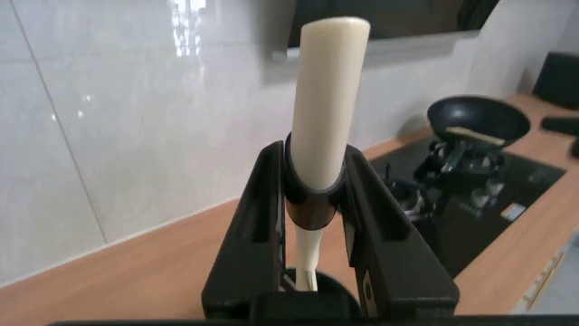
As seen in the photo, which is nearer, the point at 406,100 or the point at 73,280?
the point at 73,280

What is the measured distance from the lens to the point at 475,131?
3.331ft

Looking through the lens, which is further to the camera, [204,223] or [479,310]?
[204,223]

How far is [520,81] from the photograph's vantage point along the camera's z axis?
64.41 inches

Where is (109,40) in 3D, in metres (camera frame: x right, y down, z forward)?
(-0.317, -0.224, 0.522)

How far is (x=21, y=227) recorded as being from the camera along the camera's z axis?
0.560 m

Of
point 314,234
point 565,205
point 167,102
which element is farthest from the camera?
point 565,205

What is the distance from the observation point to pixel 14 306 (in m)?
0.512

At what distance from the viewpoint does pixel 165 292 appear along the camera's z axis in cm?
54.1

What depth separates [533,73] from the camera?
1.679 m

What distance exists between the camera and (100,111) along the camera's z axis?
1.835 feet

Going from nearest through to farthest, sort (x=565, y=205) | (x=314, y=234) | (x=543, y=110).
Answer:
(x=314, y=234) → (x=565, y=205) → (x=543, y=110)

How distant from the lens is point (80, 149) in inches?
22.27

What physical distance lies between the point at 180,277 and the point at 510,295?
2.041 ft

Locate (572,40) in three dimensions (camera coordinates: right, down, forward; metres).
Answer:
(1.566, -0.691, 1.609)

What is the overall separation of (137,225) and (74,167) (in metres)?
0.197

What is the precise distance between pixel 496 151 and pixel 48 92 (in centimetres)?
103.9

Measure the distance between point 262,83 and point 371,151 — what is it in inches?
20.59

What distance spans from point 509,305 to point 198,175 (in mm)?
693

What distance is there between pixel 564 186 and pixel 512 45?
35.93 inches

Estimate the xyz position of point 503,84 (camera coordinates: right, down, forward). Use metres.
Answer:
(1.147, -0.432, 1.550)

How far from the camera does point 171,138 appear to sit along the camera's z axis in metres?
0.660
